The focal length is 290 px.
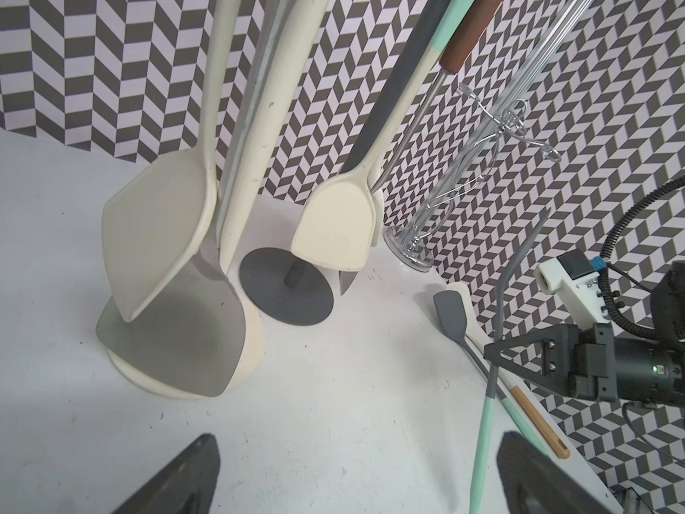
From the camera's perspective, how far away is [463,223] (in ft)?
2.604

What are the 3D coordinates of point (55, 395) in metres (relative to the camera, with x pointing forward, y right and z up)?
(0.202, -0.204, -0.092)

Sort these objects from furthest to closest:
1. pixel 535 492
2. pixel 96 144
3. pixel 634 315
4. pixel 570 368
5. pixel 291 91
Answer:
1. pixel 634 315
2. pixel 96 144
3. pixel 570 368
4. pixel 291 91
5. pixel 535 492

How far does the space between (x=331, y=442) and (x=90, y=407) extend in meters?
0.202

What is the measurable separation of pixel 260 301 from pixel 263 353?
69mm

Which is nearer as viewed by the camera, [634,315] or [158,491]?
[158,491]

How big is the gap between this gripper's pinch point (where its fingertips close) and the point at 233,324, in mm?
156

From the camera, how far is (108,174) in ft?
1.266

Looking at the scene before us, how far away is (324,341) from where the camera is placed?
374 mm

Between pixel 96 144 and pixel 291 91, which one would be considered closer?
pixel 291 91

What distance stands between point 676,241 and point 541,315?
249 millimetres

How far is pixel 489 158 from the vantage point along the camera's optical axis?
75.6 centimetres

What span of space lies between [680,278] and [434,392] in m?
0.289

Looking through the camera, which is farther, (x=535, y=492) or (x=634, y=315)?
(x=634, y=315)

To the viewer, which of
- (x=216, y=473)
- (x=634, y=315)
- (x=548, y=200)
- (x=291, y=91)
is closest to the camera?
(x=216, y=473)

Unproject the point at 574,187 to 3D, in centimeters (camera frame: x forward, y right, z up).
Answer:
(62.0, 49.5, 13.9)

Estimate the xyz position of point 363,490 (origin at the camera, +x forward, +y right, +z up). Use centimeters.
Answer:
(26.2, 2.0, -20.9)

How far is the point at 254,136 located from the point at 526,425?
562 mm

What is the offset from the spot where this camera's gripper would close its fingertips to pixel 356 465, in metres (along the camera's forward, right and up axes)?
(0.185, 0.012, -0.139)

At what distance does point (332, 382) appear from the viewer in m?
0.334

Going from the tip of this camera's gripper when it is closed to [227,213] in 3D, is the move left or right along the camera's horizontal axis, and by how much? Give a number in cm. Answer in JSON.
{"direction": "left", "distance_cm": 7.9}

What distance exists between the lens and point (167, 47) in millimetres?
374

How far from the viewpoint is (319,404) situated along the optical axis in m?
0.304

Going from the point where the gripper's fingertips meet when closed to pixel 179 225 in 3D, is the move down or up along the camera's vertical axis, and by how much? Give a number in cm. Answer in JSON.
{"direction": "up", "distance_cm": 7.3}

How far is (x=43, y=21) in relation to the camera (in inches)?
12.49

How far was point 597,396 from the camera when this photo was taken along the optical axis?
0.804 ft

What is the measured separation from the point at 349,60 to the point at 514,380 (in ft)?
2.041
